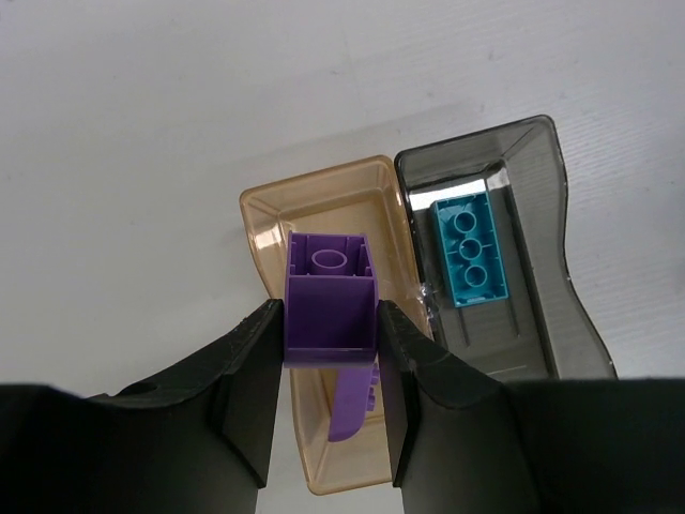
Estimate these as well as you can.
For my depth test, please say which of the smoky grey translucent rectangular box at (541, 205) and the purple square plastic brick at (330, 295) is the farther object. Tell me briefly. Probably the smoky grey translucent rectangular box.
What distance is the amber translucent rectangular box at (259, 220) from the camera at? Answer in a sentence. That's 22.4 cm.
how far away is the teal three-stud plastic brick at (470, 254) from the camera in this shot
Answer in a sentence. The camera is 24.5 cm from the teal three-stud plastic brick at (470, 254).
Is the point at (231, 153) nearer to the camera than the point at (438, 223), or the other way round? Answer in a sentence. It looks like the point at (438, 223) is nearer.
